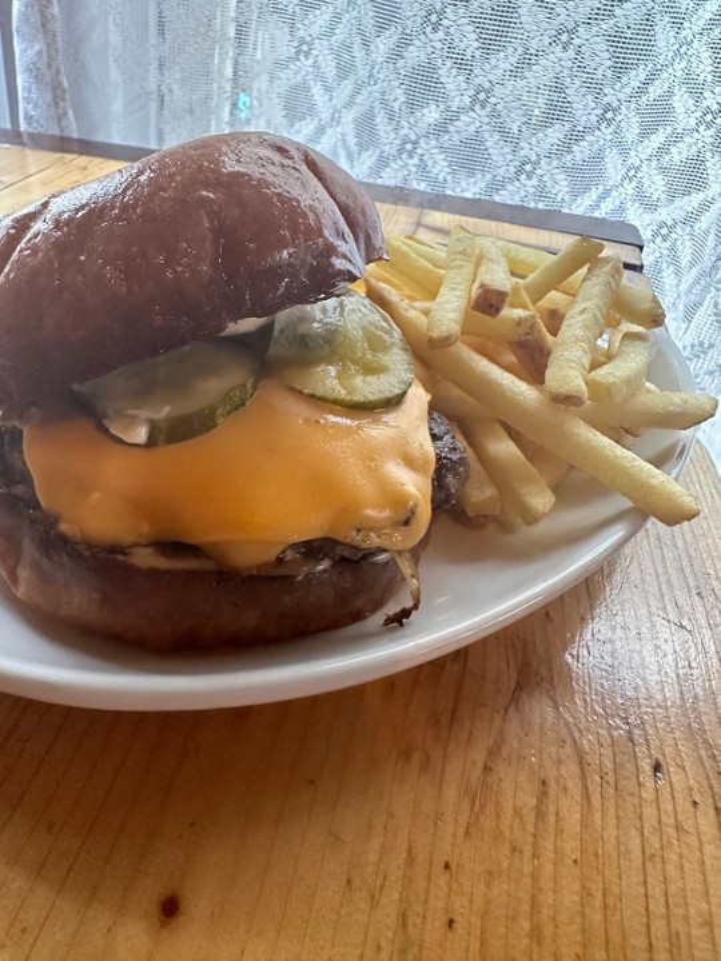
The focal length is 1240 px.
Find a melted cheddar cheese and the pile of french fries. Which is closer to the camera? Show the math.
Melted cheddar cheese: at (245, 478), depth ≈ 26.3 cm
Pile of french fries: at (537, 370), depth ≈ 33.4 cm
Depths: 26.3 < 33.4
Closer: melted cheddar cheese
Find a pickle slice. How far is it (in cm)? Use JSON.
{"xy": [174, 393], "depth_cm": 26.8}
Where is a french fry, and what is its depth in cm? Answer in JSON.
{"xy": [542, 417], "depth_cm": 31.2}
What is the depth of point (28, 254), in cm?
25.3
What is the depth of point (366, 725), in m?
0.275
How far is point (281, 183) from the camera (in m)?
0.262
